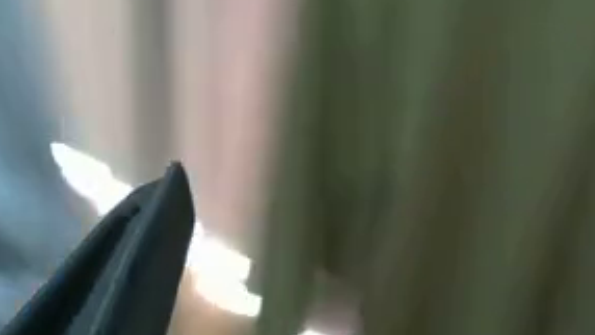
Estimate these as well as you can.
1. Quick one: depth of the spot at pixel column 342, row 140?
52.1 cm, roughly.
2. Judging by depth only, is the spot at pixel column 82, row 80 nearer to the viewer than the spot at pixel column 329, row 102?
No
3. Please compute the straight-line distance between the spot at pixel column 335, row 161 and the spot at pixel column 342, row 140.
About 1.8 cm apart.
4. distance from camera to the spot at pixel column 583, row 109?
About 46.0 cm.
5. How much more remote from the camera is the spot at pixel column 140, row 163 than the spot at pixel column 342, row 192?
About 63.9 cm further away.
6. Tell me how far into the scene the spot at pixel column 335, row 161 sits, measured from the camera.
53.0 cm from the camera.
